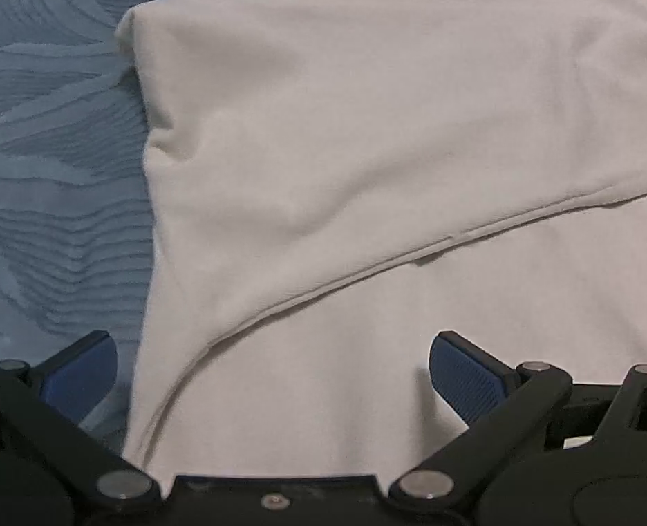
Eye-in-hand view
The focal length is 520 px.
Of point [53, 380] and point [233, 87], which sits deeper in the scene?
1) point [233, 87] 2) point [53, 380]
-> 1
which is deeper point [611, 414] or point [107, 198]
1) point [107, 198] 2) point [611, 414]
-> 1
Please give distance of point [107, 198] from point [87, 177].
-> 1.6 centimetres
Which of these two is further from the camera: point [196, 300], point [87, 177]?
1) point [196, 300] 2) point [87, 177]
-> 2
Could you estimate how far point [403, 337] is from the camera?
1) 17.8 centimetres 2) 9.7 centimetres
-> 1
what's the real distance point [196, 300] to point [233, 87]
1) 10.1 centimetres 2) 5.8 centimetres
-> 1
